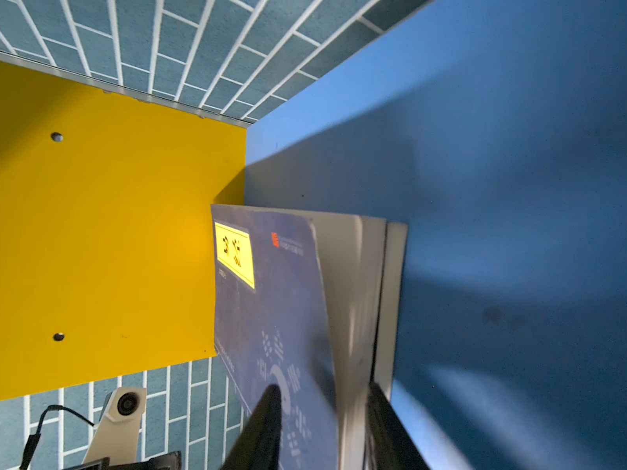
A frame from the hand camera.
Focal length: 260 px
Q: Guess how far the top book near 273,309 is from the lens. Reply in plain English.
A: I'd say 11.6 cm.
Q: dist the top book near 273,309 to the point at 327,138? Reply in plain English.
A: They're about 8.6 cm apart.
Q: Estimate how far from the lens the point at 532,268 is. Reply in plain English.
A: About 6.7 cm from the camera.
